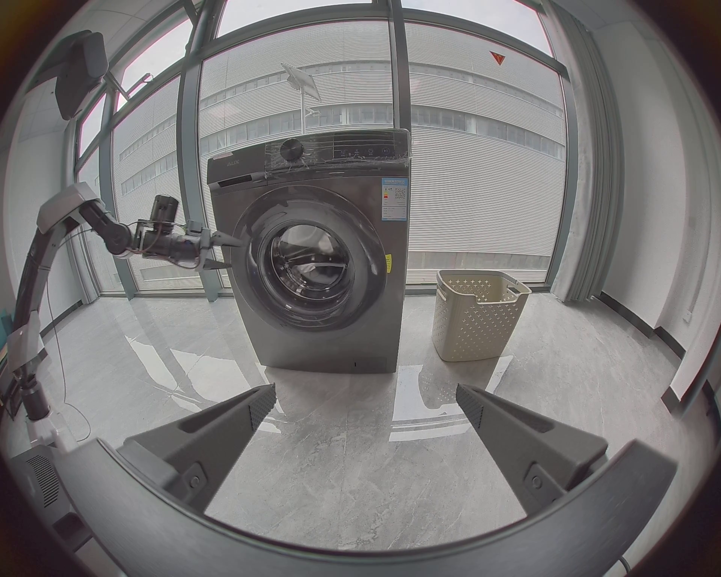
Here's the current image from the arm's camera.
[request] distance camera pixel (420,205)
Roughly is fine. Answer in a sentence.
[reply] I'd say 1.15 m.
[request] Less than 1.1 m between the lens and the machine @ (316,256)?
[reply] Yes
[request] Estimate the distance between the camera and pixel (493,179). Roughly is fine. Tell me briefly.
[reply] Approximately 1.04 m.
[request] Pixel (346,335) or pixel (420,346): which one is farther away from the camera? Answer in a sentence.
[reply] Pixel (420,346) is the farther one.
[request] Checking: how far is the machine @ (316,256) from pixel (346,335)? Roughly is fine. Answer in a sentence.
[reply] That's roughly 0.29 m.
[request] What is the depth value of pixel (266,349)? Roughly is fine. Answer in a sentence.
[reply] That's 0.73 m.
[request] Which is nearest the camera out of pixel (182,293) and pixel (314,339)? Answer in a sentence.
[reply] Pixel (314,339) sits closer.
